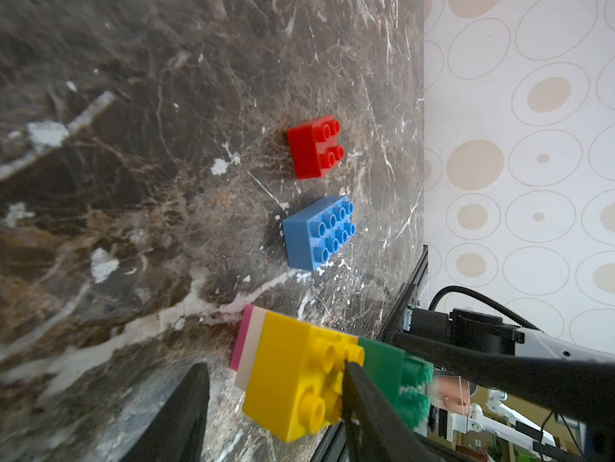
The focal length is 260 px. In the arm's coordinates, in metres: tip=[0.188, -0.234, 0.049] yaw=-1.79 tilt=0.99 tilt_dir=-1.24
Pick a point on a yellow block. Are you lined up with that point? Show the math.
Yellow block: pixel (287, 383)
Spot straight below the gripper: (273, 377)
Gap right in the image: about -0.008 m, ignoring height (the point only appears right of the landing spot because of the viewpoint)
Gap up in the image: about 0.005 m, ignoring height (the point only appears below the landing spot because of the viewpoint)
Image right, in the arm's axes = (cos(yaw), sin(yaw)) = (cos(-1.79), sin(-1.79)) = (-0.217, -0.976)
Image up, in the arm's axes = (-sin(yaw), cos(yaw)) = (0.976, -0.217)
Move = gap right * image right + gap up * image up = -0.008 * (-0.217, -0.976) + 0.005 * (0.976, -0.217) = (0.007, 0.007) m
Goal = tip + move = (0.188, -0.234) + (0.007, 0.007) = (0.195, -0.227) m
Length of the move = sqrt(0.007^2 + 0.007^2) = 0.010 m
Lined up (within 0.02 m)? 0.010 < 0.02, so yes
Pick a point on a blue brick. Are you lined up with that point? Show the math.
Blue brick: pixel (315, 231)
Spot straight below the gripper: (273, 377)
Gap right in the image: about 0.065 m
Gap up in the image: about 0.048 m
Image right, in the arm's axes = (cos(yaw), sin(yaw)) = (cos(-1.79), sin(-1.79)) = (-0.217, -0.976)
Image up, in the arm's axes = (-sin(yaw), cos(yaw)) = (0.976, -0.217)
Move = gap right * image right + gap up * image up = 0.065 * (-0.217, -0.976) + 0.048 * (0.976, -0.217) = (0.033, -0.074) m
Goal = tip + move = (0.188, -0.234) + (0.033, -0.074) = (0.221, -0.308) m
Length of the move = sqrt(0.033^2 + (-0.074)^2) = 0.081 m
Lined up (within 0.02 m)? 0.081 >= 0.02, so no
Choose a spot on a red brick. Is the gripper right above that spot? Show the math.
Red brick: pixel (314, 145)
Spot straight below the gripper: (273, 377)
Gap right in the image: about 0.068 m
Gap up in the image: about 0.099 m
Image right, in the arm's axes = (cos(yaw), sin(yaw)) = (cos(-1.79), sin(-1.79)) = (-0.217, -0.976)
Image up, in the arm's axes = (-sin(yaw), cos(yaw)) = (0.976, -0.217)
Move = gap right * image right + gap up * image up = 0.068 * (-0.217, -0.976) + 0.099 * (0.976, -0.217) = (0.082, -0.088) m
Goal = tip + move = (0.188, -0.234) + (0.082, -0.088) = (0.270, -0.322) m
Length of the move = sqrt(0.082^2 + (-0.088)^2) = 0.120 m
Lined up (within 0.02 m)? 0.120 >= 0.02, so no
